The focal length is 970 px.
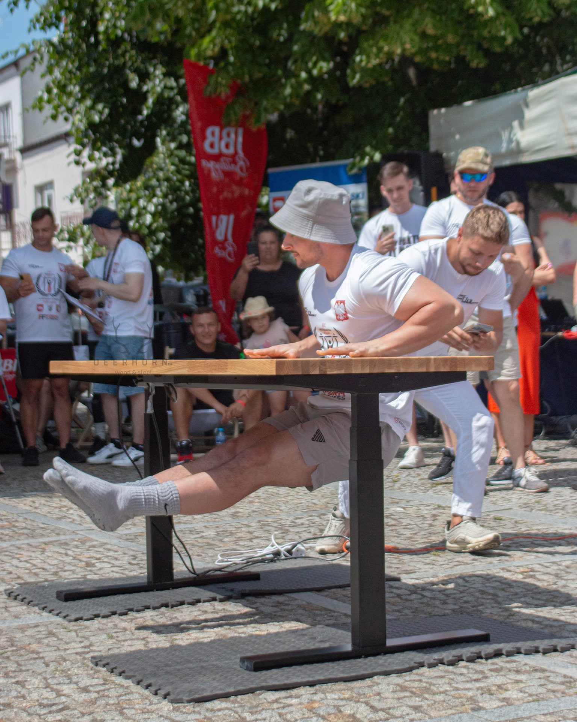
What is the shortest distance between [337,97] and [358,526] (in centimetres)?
933

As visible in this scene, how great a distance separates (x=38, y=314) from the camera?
871 centimetres

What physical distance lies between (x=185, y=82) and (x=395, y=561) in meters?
8.99

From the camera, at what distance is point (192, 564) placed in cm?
424

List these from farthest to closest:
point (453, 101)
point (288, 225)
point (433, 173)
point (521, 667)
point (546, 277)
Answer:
point (453, 101) → point (433, 173) → point (546, 277) → point (288, 225) → point (521, 667)

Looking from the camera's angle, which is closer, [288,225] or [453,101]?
[288,225]

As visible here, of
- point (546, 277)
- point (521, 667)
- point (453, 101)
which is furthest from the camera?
point (453, 101)

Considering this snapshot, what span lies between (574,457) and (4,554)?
17.2 ft

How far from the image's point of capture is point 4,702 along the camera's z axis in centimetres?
294

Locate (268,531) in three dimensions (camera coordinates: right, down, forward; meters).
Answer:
(-0.12, 0.99, 5.65)

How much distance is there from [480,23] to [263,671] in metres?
8.82

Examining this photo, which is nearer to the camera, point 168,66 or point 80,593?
point 80,593

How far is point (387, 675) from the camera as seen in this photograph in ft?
10.3

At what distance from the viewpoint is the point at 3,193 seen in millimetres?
39406

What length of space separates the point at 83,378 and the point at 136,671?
1436mm

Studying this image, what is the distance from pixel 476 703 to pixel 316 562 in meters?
2.05

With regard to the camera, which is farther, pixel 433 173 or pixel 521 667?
pixel 433 173

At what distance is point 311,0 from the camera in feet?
36.0

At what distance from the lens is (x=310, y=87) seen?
37.9 feet

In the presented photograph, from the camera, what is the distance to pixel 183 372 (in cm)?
312

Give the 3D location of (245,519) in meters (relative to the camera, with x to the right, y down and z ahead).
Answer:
(-0.27, 0.99, 6.13)

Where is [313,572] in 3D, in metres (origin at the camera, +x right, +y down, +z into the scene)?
(0.12, 1.01, 4.65)

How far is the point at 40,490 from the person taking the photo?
7.46 metres
